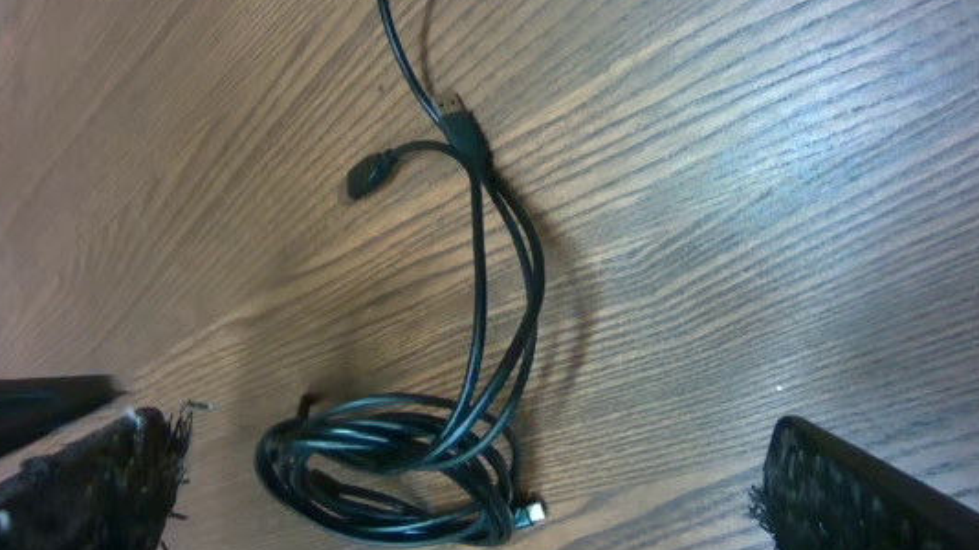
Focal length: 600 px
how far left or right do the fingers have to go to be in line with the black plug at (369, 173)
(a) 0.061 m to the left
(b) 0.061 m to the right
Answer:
a
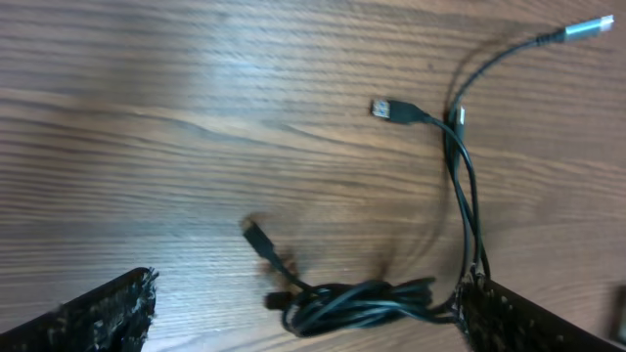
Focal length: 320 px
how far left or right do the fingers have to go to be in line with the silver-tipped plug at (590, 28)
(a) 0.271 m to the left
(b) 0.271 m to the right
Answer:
b
